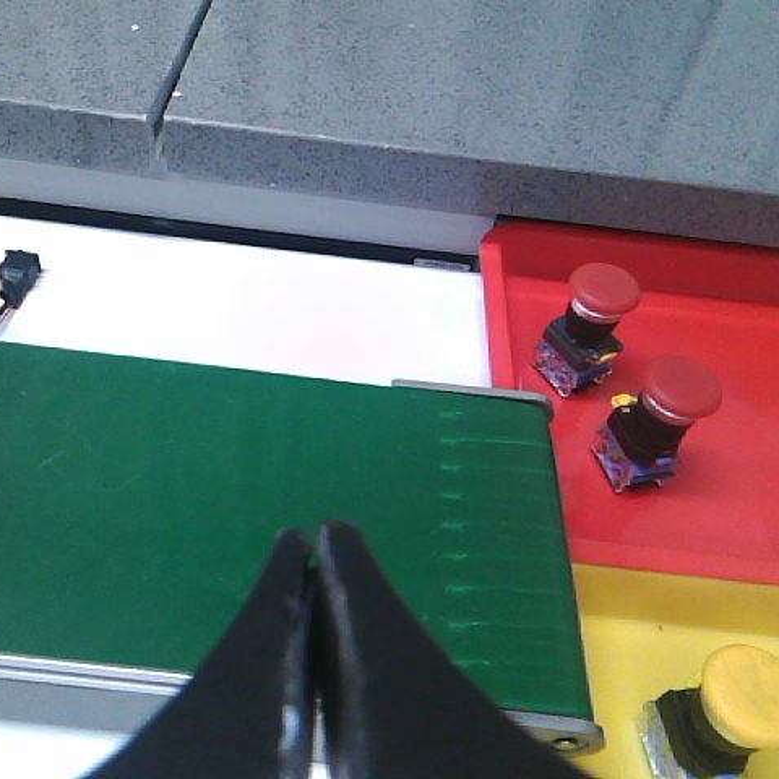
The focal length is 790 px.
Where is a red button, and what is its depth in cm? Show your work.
Pixel: (607, 291)
Endpoints: (572, 289), (640, 289)
Size in pixels = 640 − 572 = 68 px
Real size ≈ 3.6 cm
Distance from the camera = focal length × real size ÷ size in pixels = 790 × 3.6 ÷ 68 = 41.8 cm
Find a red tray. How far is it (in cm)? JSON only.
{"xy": [744, 512], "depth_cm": 43.0}
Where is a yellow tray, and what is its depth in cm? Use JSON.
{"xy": [654, 625], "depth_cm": 38.5}
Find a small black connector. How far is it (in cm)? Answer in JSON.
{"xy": [18, 268], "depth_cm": 50.9}
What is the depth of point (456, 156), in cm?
48.3
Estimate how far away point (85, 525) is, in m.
0.328
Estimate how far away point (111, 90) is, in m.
0.501
